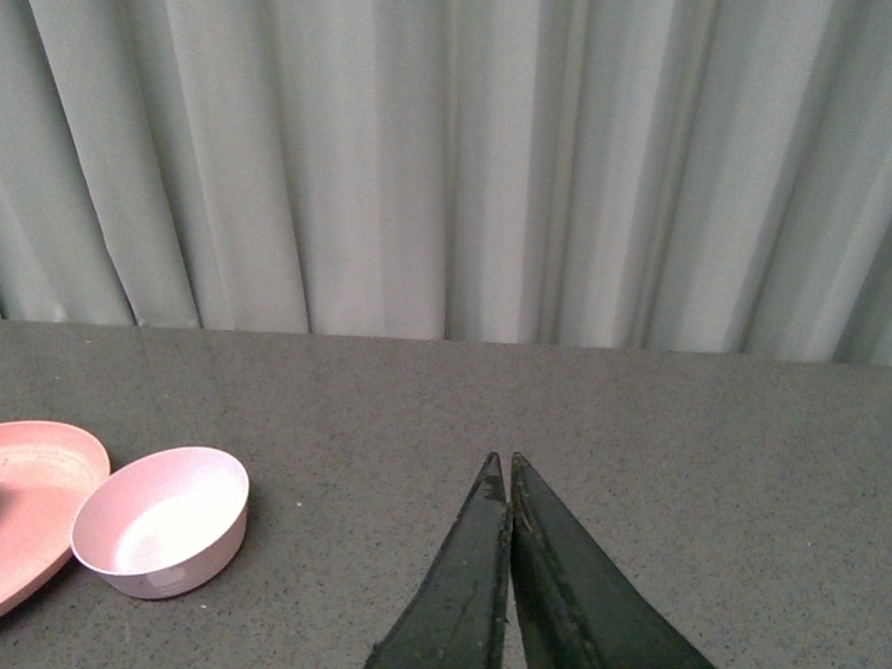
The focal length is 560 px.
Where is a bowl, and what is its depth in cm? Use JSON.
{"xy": [159, 528], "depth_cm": 44.3}
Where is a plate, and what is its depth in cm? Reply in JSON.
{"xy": [53, 463], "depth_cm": 50.9}
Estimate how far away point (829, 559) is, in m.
0.427
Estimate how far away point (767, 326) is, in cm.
72.3
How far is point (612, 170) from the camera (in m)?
0.613
